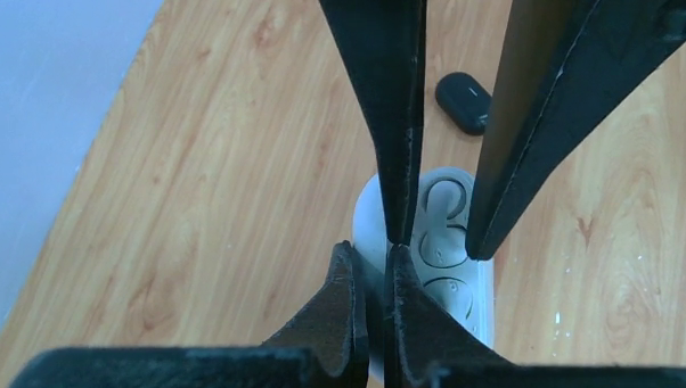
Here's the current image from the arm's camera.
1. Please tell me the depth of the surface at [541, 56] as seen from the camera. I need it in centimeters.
8.6 cm
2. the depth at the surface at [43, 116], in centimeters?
49.6 cm
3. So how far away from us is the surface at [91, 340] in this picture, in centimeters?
46.6 cm
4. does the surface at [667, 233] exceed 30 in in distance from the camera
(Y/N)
N
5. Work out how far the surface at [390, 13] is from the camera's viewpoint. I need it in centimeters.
7.5 cm
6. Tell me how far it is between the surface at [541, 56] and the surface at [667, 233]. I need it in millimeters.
352 mm
